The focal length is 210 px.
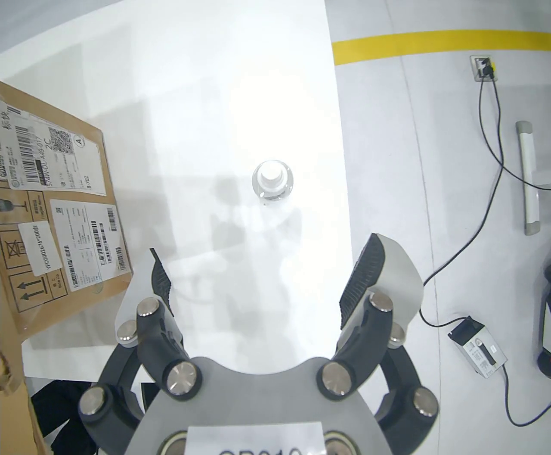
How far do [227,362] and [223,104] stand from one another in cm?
36.9

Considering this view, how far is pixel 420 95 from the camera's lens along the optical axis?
29.78 inches

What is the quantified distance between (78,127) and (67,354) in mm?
358

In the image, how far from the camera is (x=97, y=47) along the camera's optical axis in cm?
27.6

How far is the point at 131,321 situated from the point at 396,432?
0.092 metres

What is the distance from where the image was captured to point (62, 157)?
220 mm

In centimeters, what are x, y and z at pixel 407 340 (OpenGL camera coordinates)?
(54.8, -45.4, -80.0)

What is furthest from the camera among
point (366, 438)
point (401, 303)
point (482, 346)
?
point (482, 346)

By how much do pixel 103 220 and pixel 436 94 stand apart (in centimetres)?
111.4

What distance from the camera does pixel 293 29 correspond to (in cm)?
26.4

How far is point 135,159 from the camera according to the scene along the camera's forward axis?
0.950 ft

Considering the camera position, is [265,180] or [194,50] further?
[194,50]

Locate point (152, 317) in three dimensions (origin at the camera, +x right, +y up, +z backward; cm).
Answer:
(-4.1, -3.2, -7.2)

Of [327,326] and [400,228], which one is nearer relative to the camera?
[327,326]

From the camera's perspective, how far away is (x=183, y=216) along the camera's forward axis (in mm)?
293

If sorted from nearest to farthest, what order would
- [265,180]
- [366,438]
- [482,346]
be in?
1. [366,438]
2. [265,180]
3. [482,346]

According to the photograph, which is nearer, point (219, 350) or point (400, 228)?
point (219, 350)

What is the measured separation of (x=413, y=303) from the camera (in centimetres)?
7.4

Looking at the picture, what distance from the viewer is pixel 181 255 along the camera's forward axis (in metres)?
0.298

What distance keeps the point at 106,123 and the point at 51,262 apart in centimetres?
20.5

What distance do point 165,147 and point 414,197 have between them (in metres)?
0.852

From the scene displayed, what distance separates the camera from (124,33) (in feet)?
0.895

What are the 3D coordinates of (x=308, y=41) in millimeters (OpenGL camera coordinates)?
(52, 248, -265)
